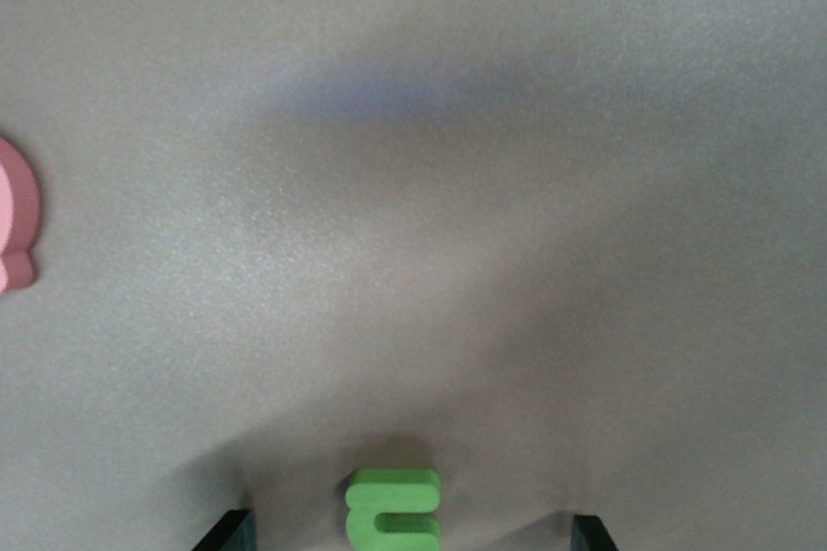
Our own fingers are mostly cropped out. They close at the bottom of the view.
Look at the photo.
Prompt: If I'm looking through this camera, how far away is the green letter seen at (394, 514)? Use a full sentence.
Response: From where the picture was taken, the green letter seen at (394, 514) is about 146 millimeters away.

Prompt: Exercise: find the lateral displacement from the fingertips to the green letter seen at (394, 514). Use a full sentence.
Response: Lining my fingers up with the green letter seen at (394, 514) takes a sideways move of 4 millimeters to the left.

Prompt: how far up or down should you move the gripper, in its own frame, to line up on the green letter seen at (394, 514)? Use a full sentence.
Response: Viewed through the wrist-mounted camera, the green letter seen at (394, 514) is displaced vertically from the gripper's boresight by 16 millimeters up.

